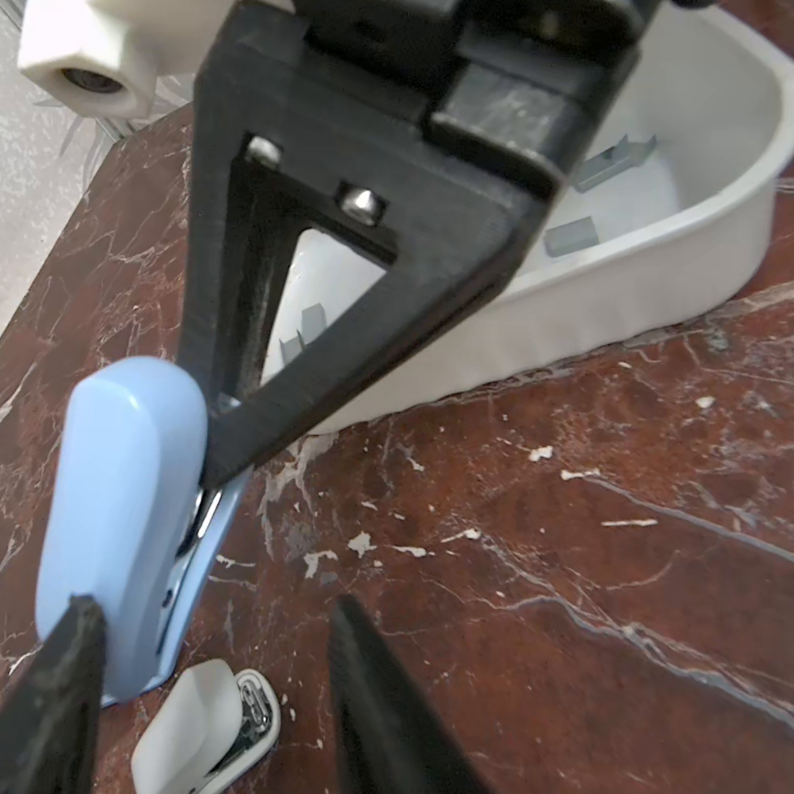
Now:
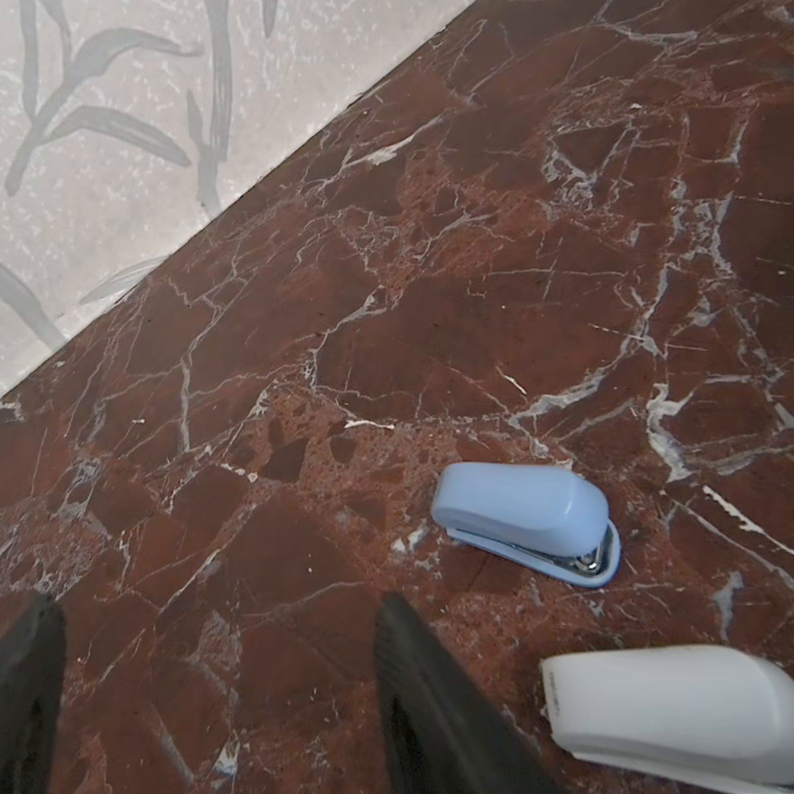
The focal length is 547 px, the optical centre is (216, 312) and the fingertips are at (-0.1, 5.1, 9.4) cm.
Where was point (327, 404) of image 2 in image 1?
out of view
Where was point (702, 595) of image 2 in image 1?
[219, 631]
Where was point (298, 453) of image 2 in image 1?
out of view
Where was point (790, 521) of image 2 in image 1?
[244, 544]
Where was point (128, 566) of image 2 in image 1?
out of view
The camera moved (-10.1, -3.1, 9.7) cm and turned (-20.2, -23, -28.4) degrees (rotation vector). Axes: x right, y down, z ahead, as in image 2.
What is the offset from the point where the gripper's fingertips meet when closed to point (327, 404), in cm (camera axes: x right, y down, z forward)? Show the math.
Match in image 1: out of view, so can't triangulate
Depth ~ 31.5 cm
Right of the camera ~ 6.4 cm
Down from the camera ~ 5.0 cm
From the fingertips = (right, down, depth) - fingertips = (6.4, 5.0, 31.5) - (-0.1, 5.1, 9.4) = (6.5, -0.1, 22.1) cm
Between the fingers? no
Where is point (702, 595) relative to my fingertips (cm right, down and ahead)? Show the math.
Match in image 1: (219, 631)
Lens distortion: small
Without the rotation = (219, 631) rotated by (20.2, 23, 28.4) degrees = (330, 439)
Disparity in x = 330 - 702 = -372 px
Pixels from centre = 330 - 216 = 114 px
Depth = (focal length * move right - pixels from centre * move ahead) / disparity = (547 * (-10.1) - 114 * 9.7) / (-372) = (-5524.7 - 1105.8) / (-372) = -6630.5 / (-372) = 17.8 cm
Right of the camera ~ 15.9 cm
Down from the camera ~ 8.6 cm
From the fingertips = (right, down, depth) - fingertips = (15.9, 8.6, 17.8) - (-0.1, 5.1, 9.4) = (16.0, 3.5, 8.4) cm
Between the fingers? no
